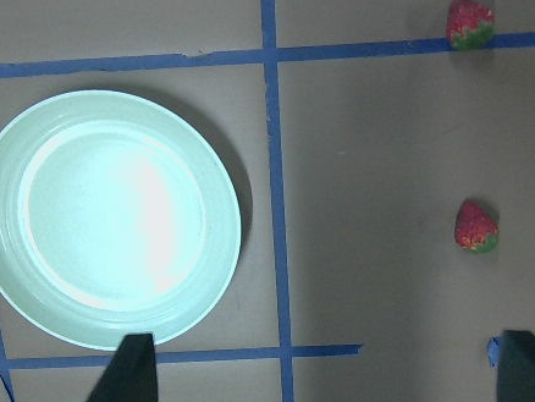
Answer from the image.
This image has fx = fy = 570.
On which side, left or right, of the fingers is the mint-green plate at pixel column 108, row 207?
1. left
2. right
1.

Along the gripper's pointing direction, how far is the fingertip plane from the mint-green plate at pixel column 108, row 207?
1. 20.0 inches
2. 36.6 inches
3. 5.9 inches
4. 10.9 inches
4.

